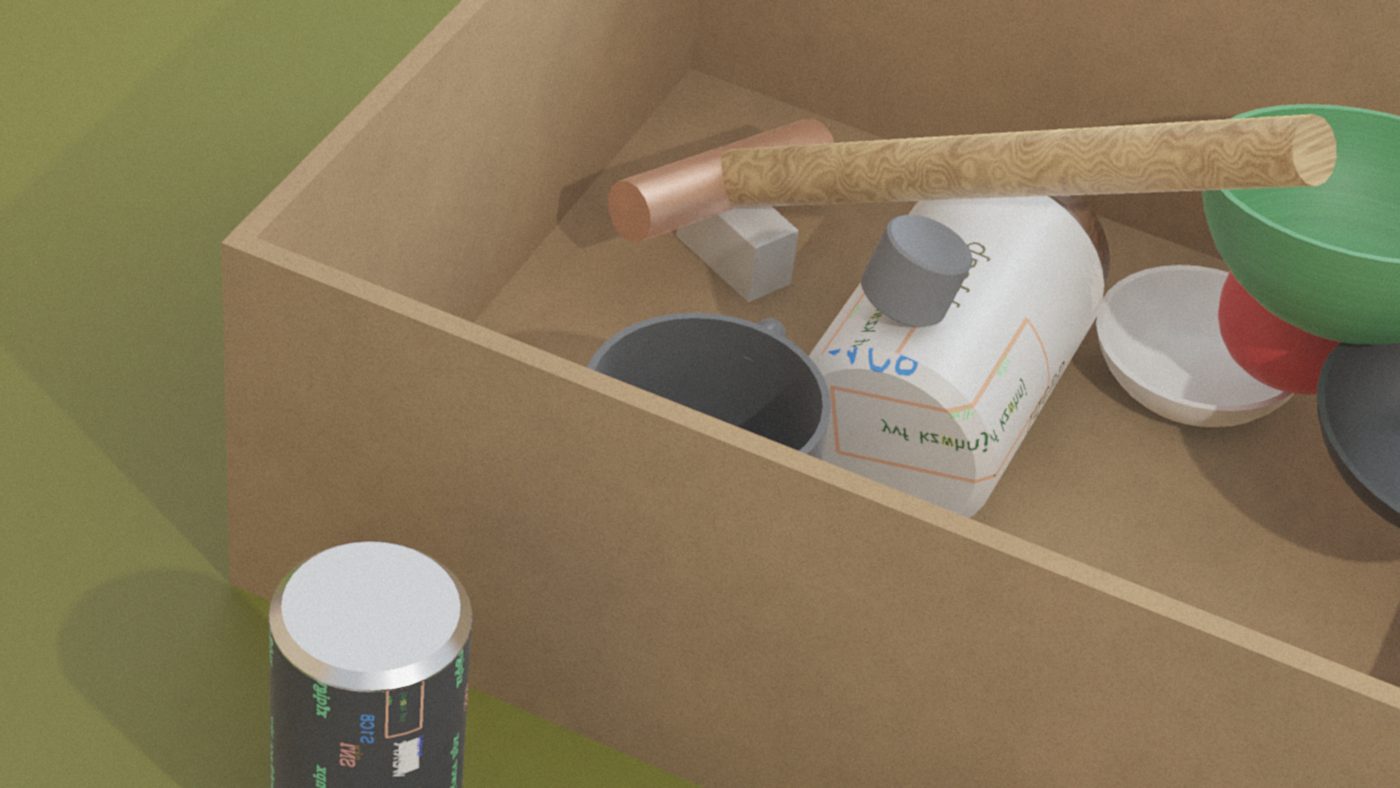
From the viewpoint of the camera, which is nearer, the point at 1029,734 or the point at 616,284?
the point at 1029,734

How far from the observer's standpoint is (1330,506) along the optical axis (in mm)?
1214

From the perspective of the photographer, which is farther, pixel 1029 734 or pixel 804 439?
pixel 804 439

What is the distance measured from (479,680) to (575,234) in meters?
0.269

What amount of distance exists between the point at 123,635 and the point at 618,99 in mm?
356

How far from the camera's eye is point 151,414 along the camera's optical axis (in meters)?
1.195

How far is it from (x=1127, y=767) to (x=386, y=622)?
0.815 feet

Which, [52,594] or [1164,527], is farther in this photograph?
[1164,527]

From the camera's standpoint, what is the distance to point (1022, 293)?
116.8 cm

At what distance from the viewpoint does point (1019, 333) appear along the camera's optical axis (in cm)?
115.8

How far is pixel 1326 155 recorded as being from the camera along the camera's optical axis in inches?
40.73

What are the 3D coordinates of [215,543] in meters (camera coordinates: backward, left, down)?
(-1.145, 0.188, 0.058)

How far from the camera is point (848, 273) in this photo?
1296 mm

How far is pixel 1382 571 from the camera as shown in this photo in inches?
46.80

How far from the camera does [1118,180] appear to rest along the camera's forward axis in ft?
3.564

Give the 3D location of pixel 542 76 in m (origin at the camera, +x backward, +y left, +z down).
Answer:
(-1.219, 0.065, -0.131)

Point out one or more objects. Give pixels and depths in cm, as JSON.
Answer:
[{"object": "bowl", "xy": [1178, 348], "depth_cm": 127.3}, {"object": "block", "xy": [746, 248], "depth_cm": 125.9}]

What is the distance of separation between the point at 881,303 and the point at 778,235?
0.143 metres
